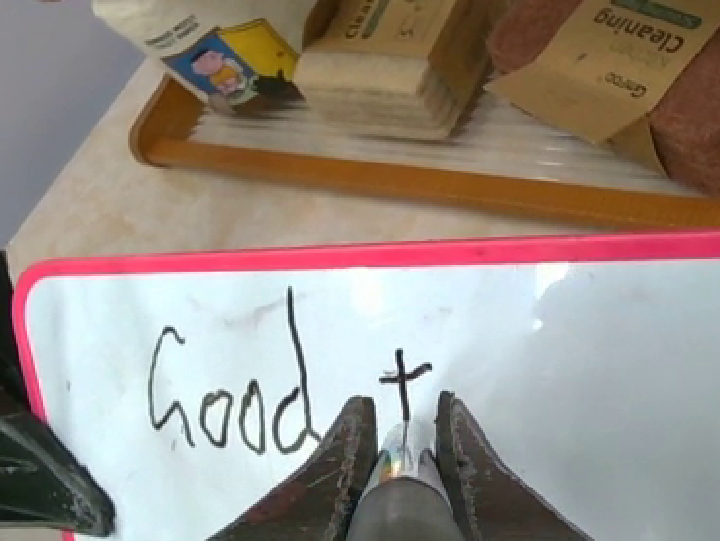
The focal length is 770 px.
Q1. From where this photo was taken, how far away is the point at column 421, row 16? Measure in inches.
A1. About 17.5 inches.

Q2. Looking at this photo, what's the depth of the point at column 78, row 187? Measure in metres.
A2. About 0.685 metres.

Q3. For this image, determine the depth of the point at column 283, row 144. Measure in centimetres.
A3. About 54.7 centimetres.

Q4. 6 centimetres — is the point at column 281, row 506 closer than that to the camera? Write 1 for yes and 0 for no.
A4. 0

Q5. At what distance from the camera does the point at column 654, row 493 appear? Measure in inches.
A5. About 6.6 inches.

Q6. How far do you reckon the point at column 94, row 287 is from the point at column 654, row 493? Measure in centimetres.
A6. About 19.1 centimetres.

